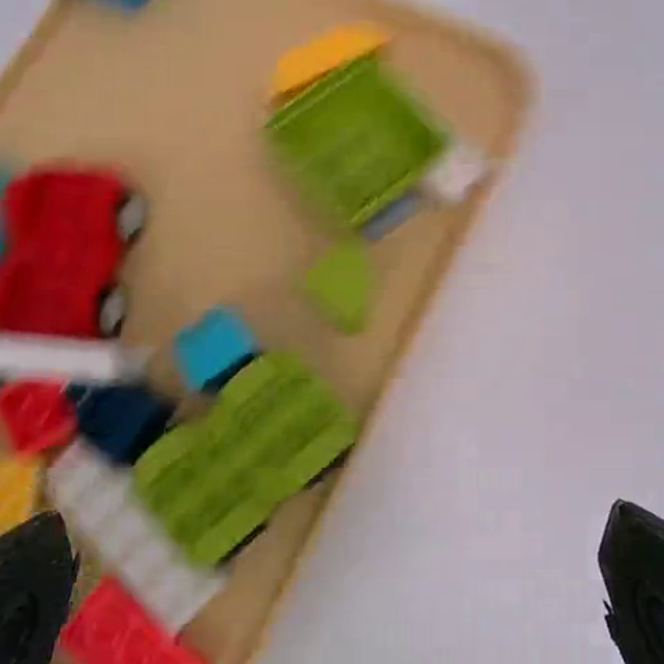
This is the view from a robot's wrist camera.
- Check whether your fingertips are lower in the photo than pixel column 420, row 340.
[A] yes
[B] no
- A
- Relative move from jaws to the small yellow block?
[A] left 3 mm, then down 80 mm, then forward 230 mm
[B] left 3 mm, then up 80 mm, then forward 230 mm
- B
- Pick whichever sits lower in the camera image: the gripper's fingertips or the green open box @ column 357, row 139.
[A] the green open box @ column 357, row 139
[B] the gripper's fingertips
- B
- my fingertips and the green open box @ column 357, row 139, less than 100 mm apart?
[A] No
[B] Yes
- A
